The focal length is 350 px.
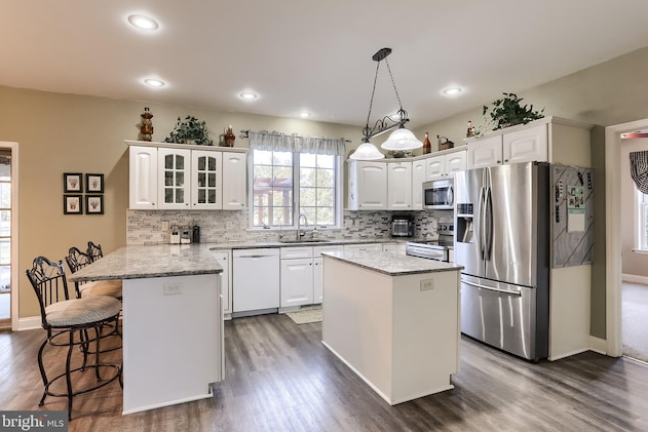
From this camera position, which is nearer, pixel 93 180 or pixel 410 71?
pixel 410 71

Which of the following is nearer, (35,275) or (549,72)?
(35,275)

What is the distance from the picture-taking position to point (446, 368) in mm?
2563

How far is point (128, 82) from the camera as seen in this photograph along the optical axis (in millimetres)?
3731

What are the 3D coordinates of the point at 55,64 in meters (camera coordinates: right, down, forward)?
(-2.53, -1.44, 3.29)

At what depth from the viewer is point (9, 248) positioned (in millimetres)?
3995

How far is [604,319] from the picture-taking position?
325cm

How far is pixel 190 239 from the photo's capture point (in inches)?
178

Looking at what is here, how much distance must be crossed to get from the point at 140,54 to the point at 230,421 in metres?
3.05

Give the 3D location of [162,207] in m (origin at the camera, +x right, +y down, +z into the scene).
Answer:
(-1.96, -0.10, 4.23)

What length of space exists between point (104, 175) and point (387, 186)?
151 inches

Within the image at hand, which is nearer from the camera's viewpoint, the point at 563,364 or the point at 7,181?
the point at 563,364

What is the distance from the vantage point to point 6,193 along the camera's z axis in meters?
4.00

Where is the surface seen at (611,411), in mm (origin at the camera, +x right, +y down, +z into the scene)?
(1898, 1294, 2284)

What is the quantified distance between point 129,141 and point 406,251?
378cm

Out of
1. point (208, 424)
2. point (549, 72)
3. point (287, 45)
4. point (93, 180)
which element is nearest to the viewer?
point (208, 424)

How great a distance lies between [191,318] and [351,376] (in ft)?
4.33

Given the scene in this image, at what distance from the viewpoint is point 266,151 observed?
5009 mm

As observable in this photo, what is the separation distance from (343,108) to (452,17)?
2.21m

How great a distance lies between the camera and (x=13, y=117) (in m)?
3.91

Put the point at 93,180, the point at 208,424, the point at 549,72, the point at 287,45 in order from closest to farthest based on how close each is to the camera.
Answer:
the point at 208,424
the point at 287,45
the point at 549,72
the point at 93,180

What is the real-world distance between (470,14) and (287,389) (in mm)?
3032

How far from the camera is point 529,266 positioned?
304cm
